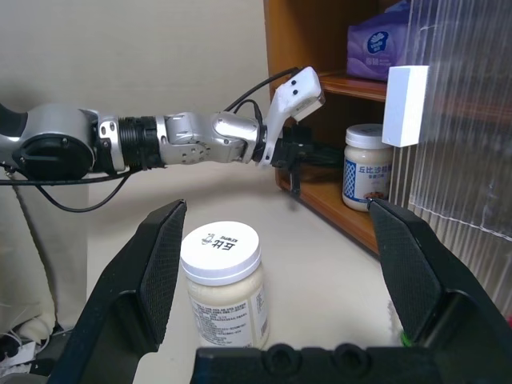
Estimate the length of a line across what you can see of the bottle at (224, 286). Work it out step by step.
Physical size ≈ 5.1 cm
Edges: (188, 290), (263, 282)
Size in the image = √((263 - 188)² + (290 - 282)²) = 75 px
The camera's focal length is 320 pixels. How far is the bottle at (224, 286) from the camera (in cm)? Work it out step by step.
Depth = focal length × physical size / size in the image = 320 × 5.1 / 75 = 21.8 cm
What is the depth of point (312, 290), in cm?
28.2
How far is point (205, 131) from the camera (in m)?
0.355
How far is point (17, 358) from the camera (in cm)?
100.9
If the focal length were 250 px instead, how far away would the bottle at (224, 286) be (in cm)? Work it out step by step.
Depth = focal length × physical size / size in the image = 250 × 5.1 / 75 = 17.0 cm
